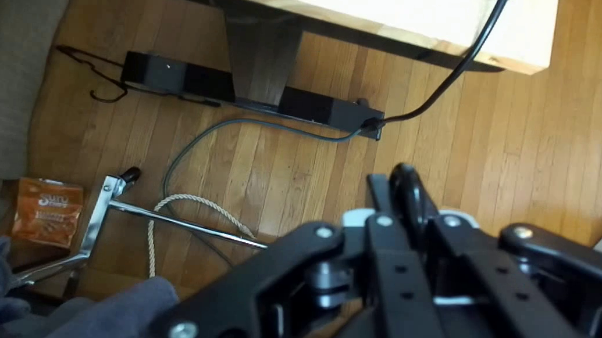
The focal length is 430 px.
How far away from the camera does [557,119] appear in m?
1.226

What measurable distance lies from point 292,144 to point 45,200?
0.606m

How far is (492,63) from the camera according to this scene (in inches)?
17.84

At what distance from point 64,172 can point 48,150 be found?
6.7 cm

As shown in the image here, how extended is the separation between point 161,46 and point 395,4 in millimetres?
835

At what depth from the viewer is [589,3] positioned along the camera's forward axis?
1.264 m

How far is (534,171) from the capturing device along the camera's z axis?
47.50 inches

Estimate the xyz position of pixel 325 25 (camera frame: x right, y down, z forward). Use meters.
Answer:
(0.027, -0.156, 0.459)

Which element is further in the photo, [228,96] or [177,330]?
[228,96]

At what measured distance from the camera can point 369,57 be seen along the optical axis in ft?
3.829

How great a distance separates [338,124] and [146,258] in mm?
570

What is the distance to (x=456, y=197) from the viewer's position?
117.3cm

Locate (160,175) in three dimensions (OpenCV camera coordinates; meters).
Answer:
(-0.350, 0.016, 1.080)

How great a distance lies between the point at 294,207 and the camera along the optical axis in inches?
43.88

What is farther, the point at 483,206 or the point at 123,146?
the point at 483,206

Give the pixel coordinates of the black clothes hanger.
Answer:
(123, 87)

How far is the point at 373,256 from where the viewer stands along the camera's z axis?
103 millimetres
